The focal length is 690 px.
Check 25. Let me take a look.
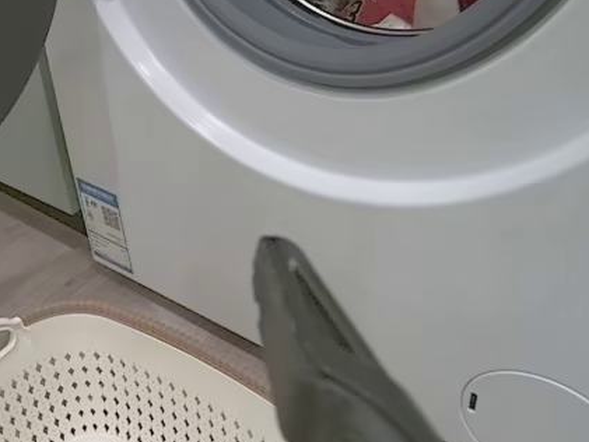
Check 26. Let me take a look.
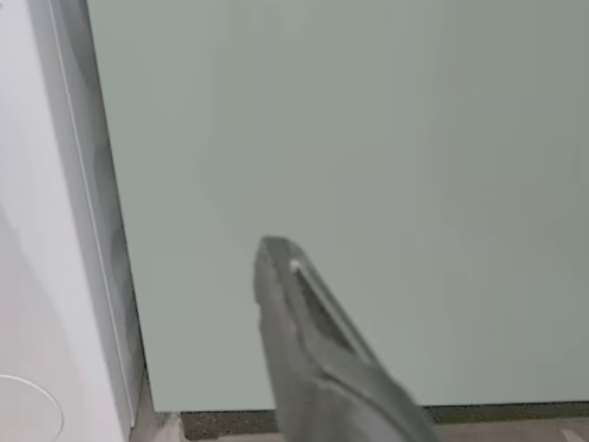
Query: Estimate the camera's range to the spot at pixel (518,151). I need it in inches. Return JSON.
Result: {"value_in": 22}
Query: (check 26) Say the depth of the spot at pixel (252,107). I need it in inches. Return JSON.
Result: {"value_in": 20}
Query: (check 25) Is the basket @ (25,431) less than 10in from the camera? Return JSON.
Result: {"value": false}
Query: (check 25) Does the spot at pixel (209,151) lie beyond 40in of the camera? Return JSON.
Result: {"value": false}
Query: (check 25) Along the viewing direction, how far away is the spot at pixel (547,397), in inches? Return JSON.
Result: {"value_in": 21}
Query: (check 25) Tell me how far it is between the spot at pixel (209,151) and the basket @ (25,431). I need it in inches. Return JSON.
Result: {"value_in": 11}
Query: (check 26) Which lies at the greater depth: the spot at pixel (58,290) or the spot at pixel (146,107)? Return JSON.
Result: {"value": "spot at pixel (58,290)"}
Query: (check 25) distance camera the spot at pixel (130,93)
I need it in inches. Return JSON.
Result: {"value_in": 24}
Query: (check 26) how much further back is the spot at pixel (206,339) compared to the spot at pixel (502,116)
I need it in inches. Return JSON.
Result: {"value_in": 4}
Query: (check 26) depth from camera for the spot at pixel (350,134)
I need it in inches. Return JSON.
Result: {"value_in": 21}
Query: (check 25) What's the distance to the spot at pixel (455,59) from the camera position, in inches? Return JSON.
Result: {"value_in": 18}
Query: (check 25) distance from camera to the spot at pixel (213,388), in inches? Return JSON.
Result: {"value_in": 21}
